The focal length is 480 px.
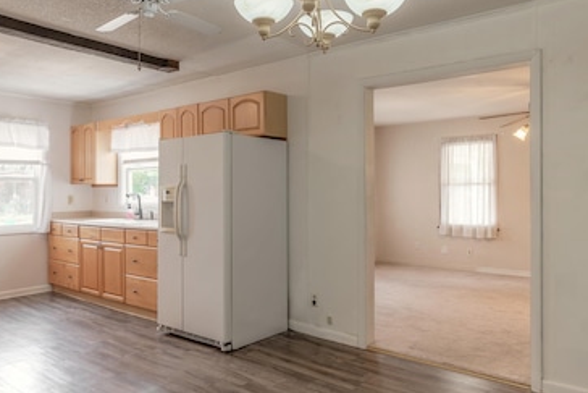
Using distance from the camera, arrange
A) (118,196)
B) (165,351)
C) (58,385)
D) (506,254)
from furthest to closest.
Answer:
(506,254), (118,196), (165,351), (58,385)

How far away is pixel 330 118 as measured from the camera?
4.23 m

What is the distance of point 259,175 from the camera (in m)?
4.20

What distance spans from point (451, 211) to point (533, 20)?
17.6 ft

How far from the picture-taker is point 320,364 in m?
3.64

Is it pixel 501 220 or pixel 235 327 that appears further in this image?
pixel 501 220

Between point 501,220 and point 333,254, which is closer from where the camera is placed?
point 333,254

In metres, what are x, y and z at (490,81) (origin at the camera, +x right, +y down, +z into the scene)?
(2.20, -1.30, 5.61)

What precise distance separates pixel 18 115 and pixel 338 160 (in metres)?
4.26

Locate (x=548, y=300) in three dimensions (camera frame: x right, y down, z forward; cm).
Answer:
(163, 66, 326)

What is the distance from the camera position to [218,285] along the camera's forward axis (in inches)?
155

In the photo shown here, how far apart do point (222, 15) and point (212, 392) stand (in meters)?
2.53

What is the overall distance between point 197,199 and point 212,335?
1131 mm

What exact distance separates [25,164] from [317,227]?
4035 mm

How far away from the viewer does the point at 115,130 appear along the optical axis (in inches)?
231

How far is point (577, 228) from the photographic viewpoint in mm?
3153

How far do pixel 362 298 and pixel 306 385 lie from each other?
1.00m

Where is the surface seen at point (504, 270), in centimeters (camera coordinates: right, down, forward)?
(325, 115, 780)

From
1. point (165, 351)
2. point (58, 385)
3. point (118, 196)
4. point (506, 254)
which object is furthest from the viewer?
point (506, 254)

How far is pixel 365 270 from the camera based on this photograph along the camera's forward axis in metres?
4.03

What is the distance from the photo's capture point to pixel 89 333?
4.32 metres

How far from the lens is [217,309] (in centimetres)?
394

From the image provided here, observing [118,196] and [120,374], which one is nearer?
[120,374]
